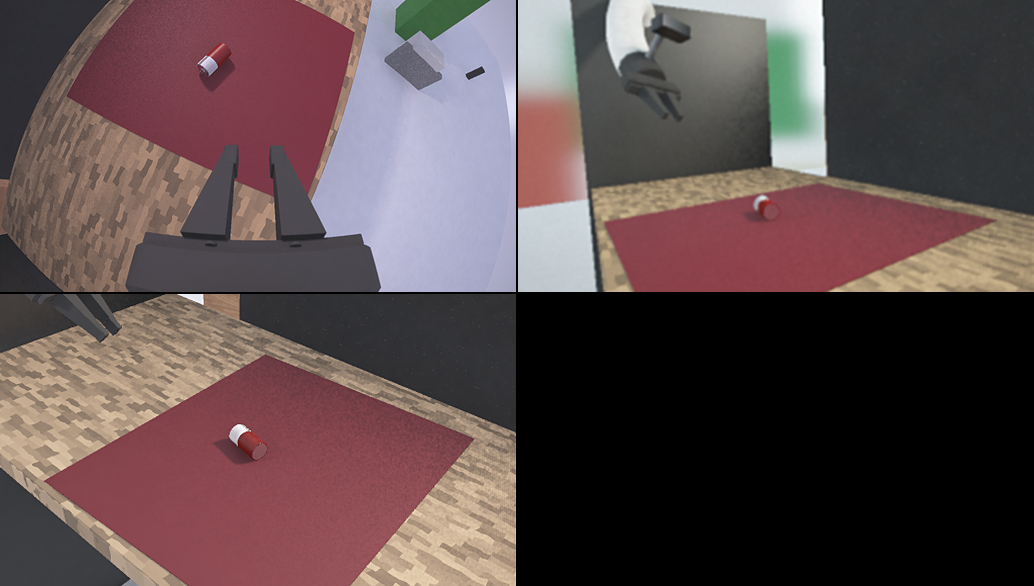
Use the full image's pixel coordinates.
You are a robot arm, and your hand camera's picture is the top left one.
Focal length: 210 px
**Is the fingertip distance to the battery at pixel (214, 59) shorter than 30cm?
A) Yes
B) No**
A

